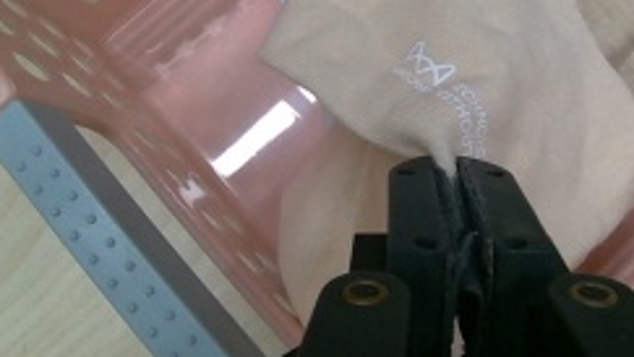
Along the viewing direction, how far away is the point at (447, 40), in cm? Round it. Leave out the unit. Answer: 12
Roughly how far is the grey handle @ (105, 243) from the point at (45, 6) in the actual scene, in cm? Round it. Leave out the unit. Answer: 10
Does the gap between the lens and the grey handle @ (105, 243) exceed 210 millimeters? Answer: no
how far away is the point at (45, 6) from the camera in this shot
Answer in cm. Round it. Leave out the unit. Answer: 18
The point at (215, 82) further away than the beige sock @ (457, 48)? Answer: yes
